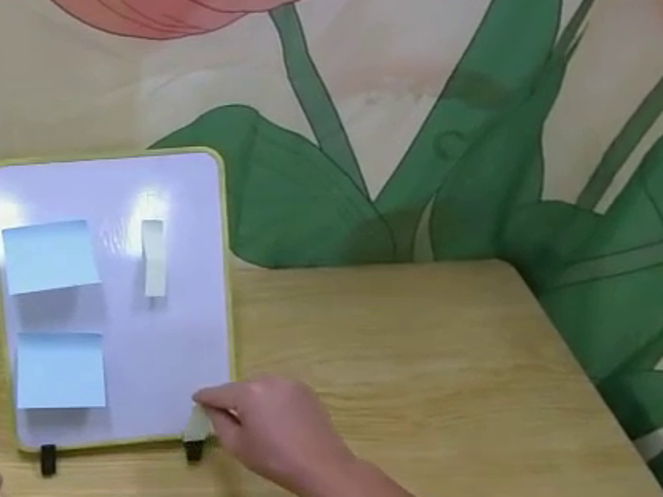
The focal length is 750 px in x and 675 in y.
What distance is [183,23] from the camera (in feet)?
1.97

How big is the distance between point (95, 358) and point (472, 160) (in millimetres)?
428

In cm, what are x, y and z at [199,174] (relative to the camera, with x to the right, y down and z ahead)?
(-11.1, -7.2, 65.2)

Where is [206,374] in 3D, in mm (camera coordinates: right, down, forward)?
(-112, 130, 694)

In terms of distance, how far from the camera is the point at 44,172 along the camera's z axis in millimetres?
606

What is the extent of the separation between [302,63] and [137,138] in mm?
167

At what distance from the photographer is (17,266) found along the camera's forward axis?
0.60m

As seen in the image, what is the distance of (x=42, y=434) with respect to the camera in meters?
0.65

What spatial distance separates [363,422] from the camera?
793 millimetres

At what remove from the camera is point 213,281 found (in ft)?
2.22

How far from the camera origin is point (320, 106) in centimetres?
70.8

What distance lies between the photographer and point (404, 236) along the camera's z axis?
91.2 centimetres

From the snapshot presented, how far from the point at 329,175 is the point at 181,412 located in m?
0.30

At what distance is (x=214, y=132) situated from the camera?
0.72m

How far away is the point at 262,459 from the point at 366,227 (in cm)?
39.2

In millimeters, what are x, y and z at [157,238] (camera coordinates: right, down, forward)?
(-147, -8, 644)
